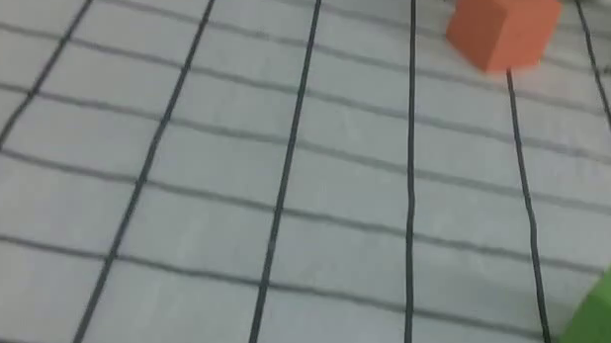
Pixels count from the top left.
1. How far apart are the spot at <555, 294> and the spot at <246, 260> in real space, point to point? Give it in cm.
10.8 cm
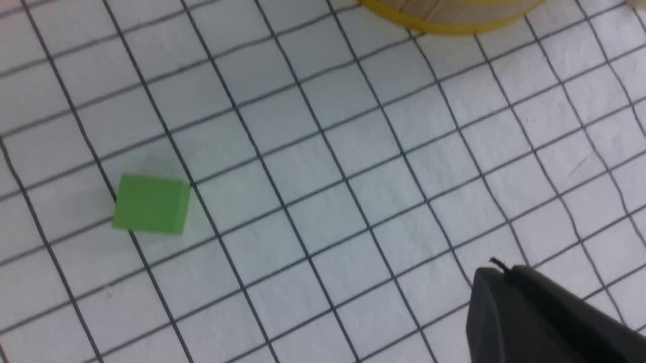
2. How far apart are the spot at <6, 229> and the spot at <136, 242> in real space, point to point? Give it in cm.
7.7 cm
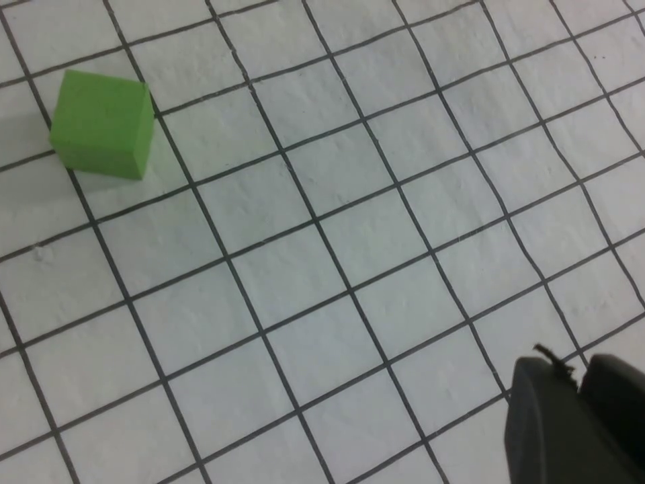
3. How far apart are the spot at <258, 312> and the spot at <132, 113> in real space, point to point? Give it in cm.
10.5 cm
